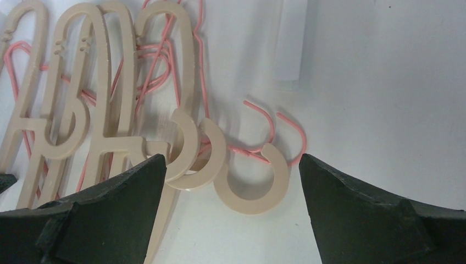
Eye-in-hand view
- The beige hook at [245, 206] is on the left or the right of the end effector? Reply in plain English.
- From the hand's current position, the beige hook at [245, 206] is to the right.
- Along the approach direction, how far is the beige hook at [245, 206] past the fingertips in centimeters? Reply in plain English.
- The fingertips would come level with the beige hook at [245, 206] after a forward move of 1.0 centimetres.
